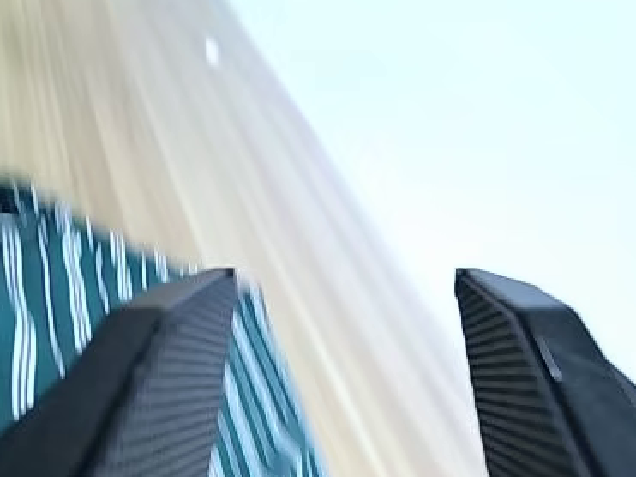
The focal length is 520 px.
- Which of point (x=606, y=265) and point (x=534, y=400) is at the front, depth-wise? Answer in a sentence.
- Of the two, point (x=606, y=265) and point (x=534, y=400), the one nearest the camera is point (x=534, y=400).
- Estimate how far from the lens point (x=520, y=136) is. Report lengths in cm. Answer in a sentence.
- The estimated depth of point (x=520, y=136) from the camera is 66.0 cm.
- Distance of point (x=626, y=81) from the lens, in cm? Answer in a sentence.
- In camera coordinates, point (x=626, y=81) has a depth of 61.0 cm.
- What depth does the camera see point (x=444, y=189) at, in cm? Answer in a sentence.
- Looking through the camera, point (x=444, y=189) is about 69.9 cm away.
- At what distance from the camera does point (x=619, y=280) appear, in cm? Answer in a sentence.
- The estimated depth of point (x=619, y=280) from the camera is 61.2 cm.
- Point (x=470, y=198) is how far from the camera, in cm? Answer in a sentence.
- Along the camera's viewing axis, point (x=470, y=198) is 68.6 cm out.
- what's the real distance point (x=470, y=198) to point (x=606, y=265)
Report lengths in cm. Answer in a sentence.
- Measured in 3D, the distance from point (x=470, y=198) to point (x=606, y=265) is 17.2 cm.
- Estimate the true distance between point (x=444, y=189) and point (x=534, y=400). Report lengths in cm. Answer in a sentence.
- The Euclidean distance from point (x=444, y=189) to point (x=534, y=400) measures 65.4 cm.
